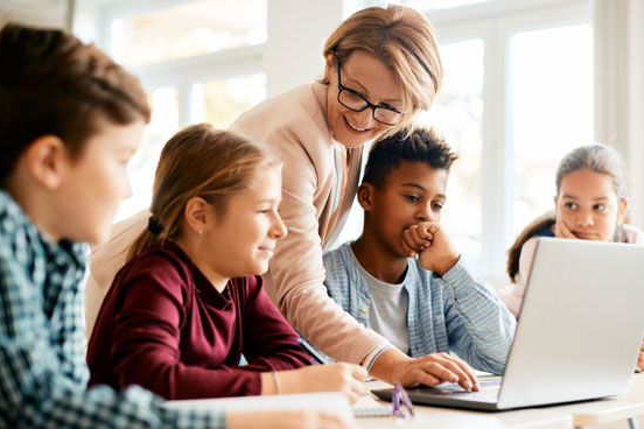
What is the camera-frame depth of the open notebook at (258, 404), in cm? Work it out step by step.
Edges: (166, 402), (352, 411)
True span across the line of sight ≈ 22.5 cm
Apparent span = √((352 - 166)² + (411 - 402)²) = 186 px
Focal length ≈ 720 px
Distance from the camera = focal length · true span / apparent span = 720 · 22.5 / 186 = 87.1 cm
